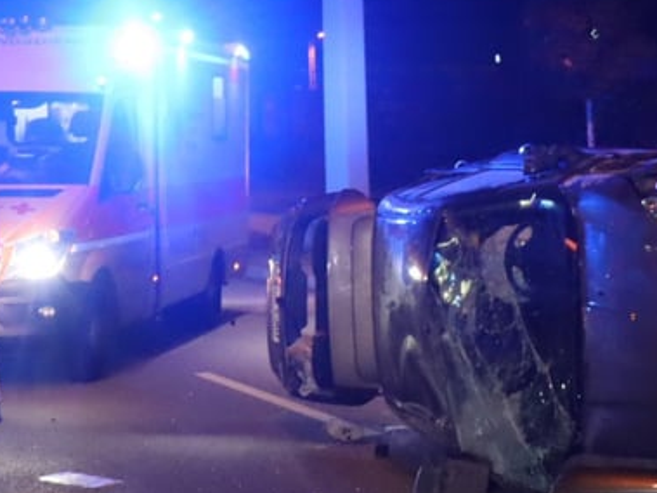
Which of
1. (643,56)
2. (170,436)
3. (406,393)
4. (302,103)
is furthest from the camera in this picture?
(302,103)

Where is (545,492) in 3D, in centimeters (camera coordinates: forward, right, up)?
(647, 89, -101)

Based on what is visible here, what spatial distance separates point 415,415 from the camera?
7.14 meters

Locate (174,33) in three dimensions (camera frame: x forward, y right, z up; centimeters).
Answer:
(1353, -133, 183)

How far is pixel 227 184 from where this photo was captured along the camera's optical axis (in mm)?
15290

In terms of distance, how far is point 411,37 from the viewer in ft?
215

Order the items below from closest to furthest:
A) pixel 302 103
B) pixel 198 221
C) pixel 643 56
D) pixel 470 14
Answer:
pixel 198 221
pixel 643 56
pixel 302 103
pixel 470 14

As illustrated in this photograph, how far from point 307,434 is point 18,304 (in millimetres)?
2709

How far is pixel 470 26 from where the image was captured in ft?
211

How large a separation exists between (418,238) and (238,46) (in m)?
8.98

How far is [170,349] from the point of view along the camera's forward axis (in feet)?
45.3

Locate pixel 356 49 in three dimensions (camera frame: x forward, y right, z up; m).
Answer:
(17.43, 0.31, 2.20)

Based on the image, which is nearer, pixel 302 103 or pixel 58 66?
pixel 58 66

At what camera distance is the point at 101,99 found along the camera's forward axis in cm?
1233

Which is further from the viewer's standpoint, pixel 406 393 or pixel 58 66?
pixel 58 66

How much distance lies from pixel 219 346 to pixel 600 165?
7.39 meters

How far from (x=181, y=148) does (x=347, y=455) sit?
16.1 feet

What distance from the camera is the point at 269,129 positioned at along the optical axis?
65.0ft

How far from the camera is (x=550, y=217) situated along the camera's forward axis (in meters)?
6.32

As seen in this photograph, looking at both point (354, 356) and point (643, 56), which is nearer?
point (354, 356)

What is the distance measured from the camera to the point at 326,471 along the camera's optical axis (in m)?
8.98

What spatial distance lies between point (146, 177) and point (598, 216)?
7.18 m

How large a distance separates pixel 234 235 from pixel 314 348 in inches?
317
